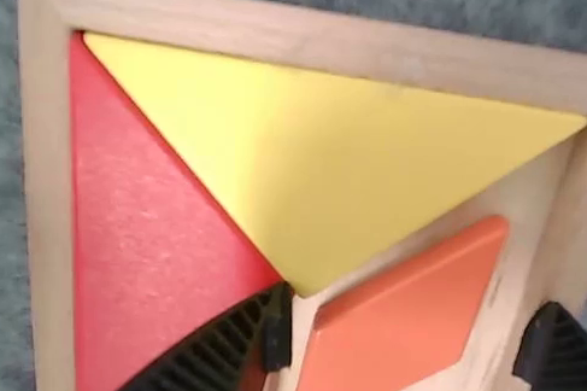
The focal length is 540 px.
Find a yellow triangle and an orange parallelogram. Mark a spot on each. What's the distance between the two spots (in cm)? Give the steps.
Yellow triangle: at (324, 179), depth ≈ 11.0 cm
Orange parallelogram: at (395, 322), depth ≈ 12.3 cm
Difference in the image plane ≈ 3.6 cm
Depth difference = 12.3 − 11.0 = 1.3 cm
Total distance = √(difference in the image plane² + depth difference²) = √(3.6² + 1.3²) = 3.8 cm
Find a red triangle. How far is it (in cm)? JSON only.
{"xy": [144, 263], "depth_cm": 11.9}
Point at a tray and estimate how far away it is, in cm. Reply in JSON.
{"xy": [41, 165], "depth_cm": 11.2}
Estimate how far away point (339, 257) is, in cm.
11.6
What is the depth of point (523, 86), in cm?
10.3
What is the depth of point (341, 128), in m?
0.106
